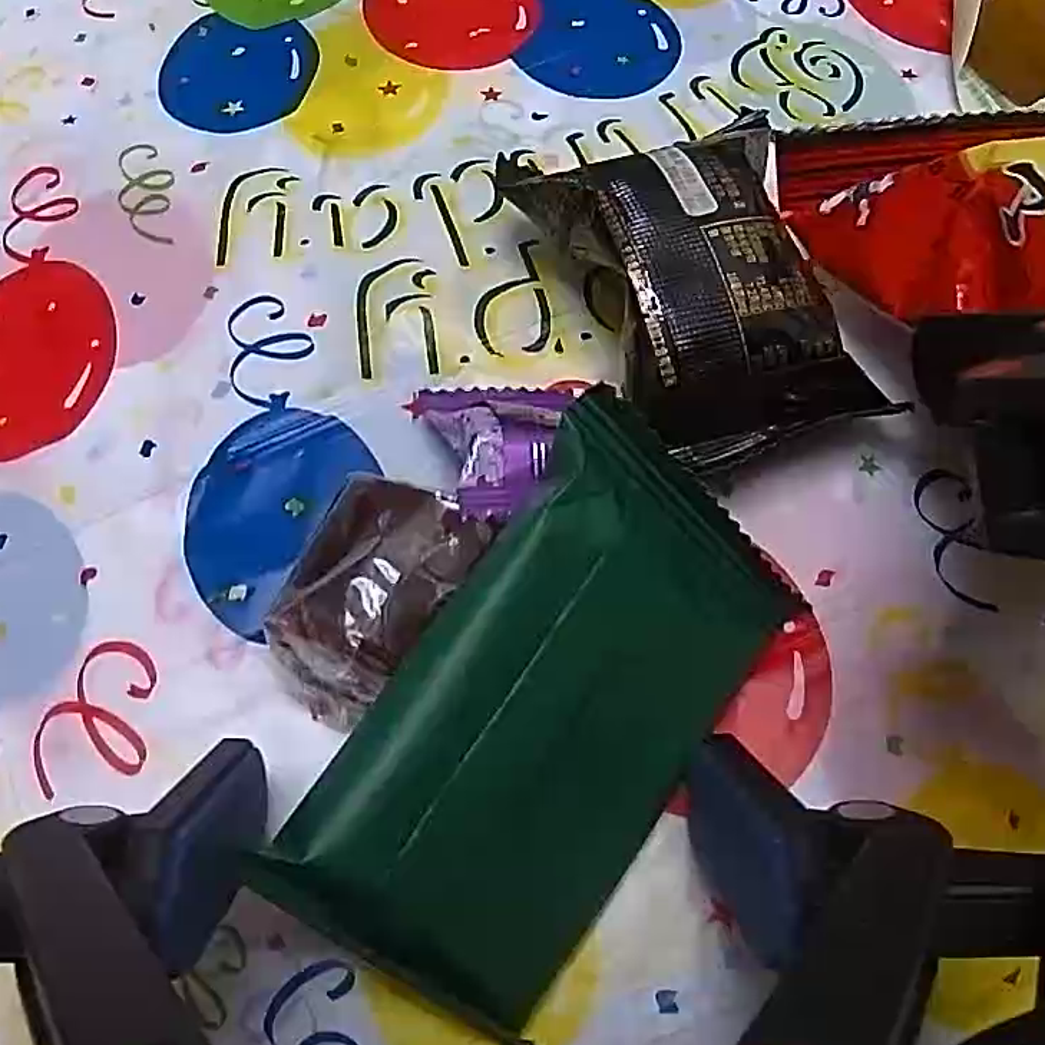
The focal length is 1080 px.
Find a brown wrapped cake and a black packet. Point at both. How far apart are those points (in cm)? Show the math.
Brown wrapped cake: at (374, 581), depth ≈ 15.6 cm
Black packet: at (716, 294), depth ≈ 16.9 cm
Difference in the image plane ≈ 7.0 cm
Depth difference = 16.9 - 15.6 = 1.3 cm
Straight-line distance = √(difference in the image plane² + depth difference²) = √(7.0² + 1.3²) = 7.1 cm
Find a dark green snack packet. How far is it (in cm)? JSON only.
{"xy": [525, 707], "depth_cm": 14.4}
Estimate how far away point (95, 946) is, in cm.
7.5
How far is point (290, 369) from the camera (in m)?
0.202
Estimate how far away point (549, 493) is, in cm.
15.0
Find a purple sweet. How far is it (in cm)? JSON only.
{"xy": [489, 440], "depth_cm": 17.3}
